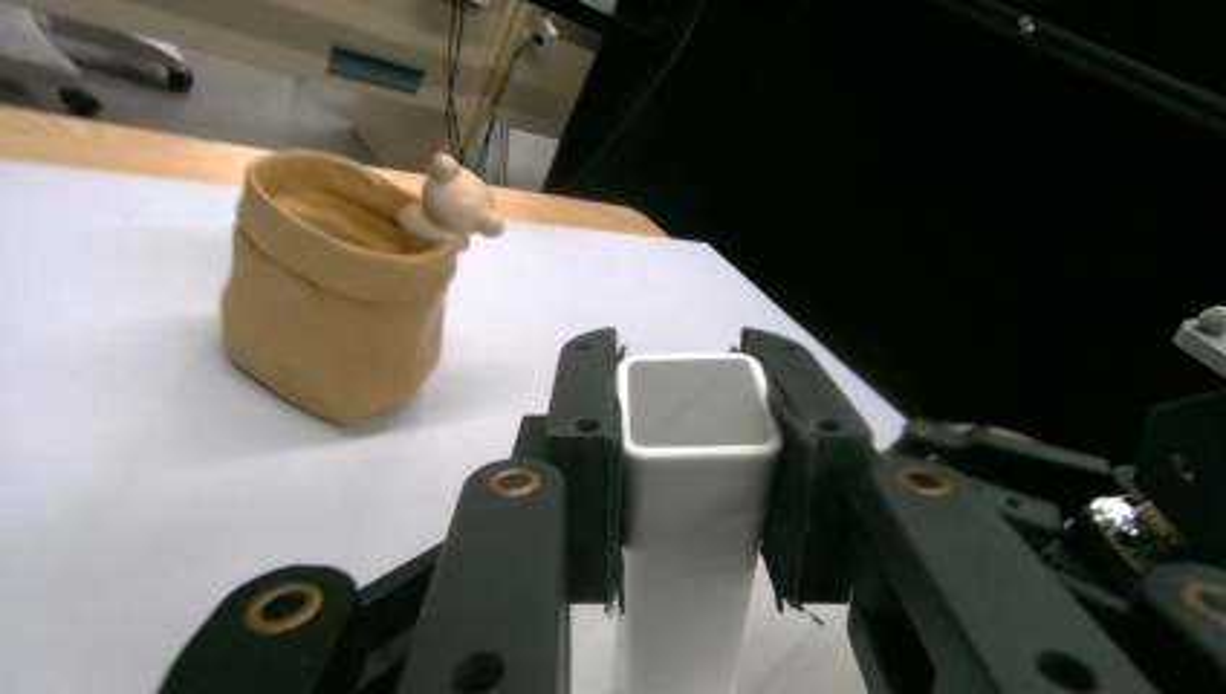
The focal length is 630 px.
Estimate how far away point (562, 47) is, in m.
1.565
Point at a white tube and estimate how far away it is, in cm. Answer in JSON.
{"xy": [701, 432], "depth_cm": 8.8}
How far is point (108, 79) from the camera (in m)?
1.522
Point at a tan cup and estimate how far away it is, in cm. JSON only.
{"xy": [333, 293], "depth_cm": 21.6}
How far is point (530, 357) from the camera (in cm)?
34.8
